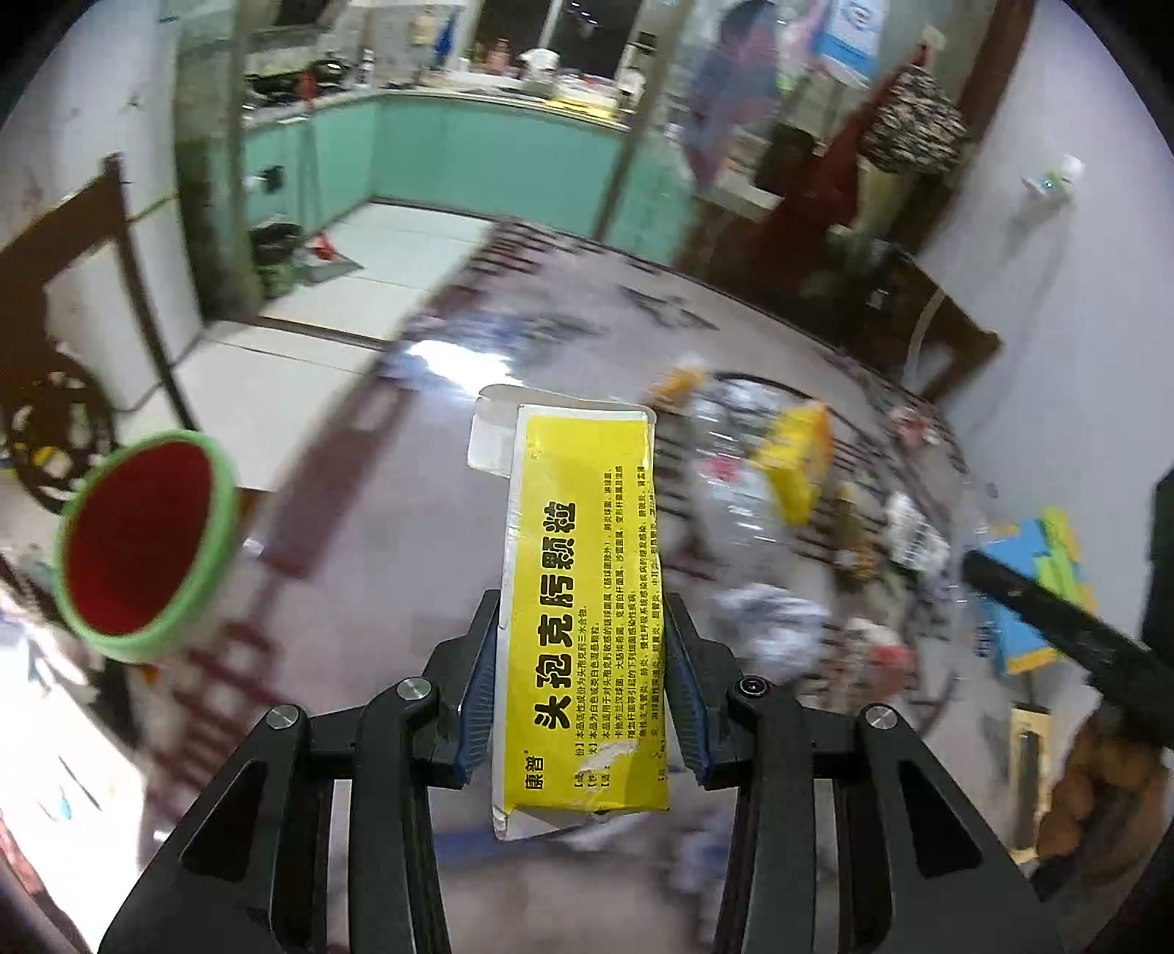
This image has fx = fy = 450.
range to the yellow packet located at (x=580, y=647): 9.6 cm
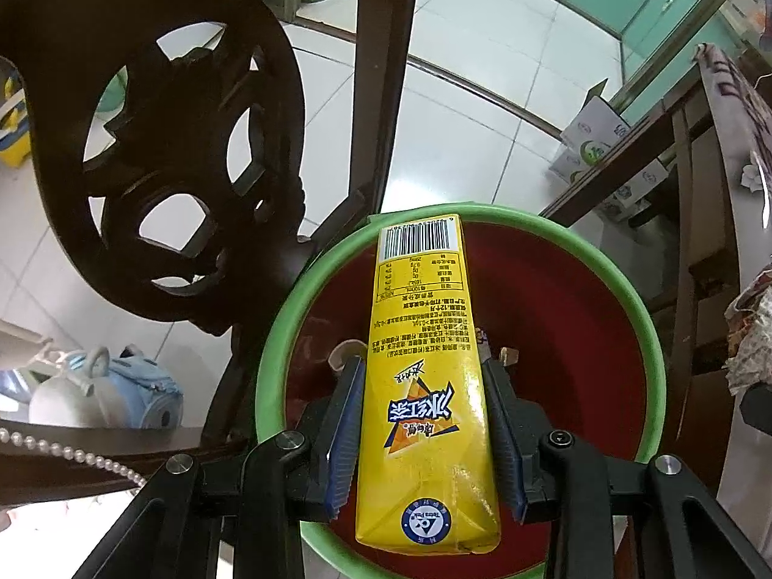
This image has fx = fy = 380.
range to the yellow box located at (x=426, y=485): 8.2 cm
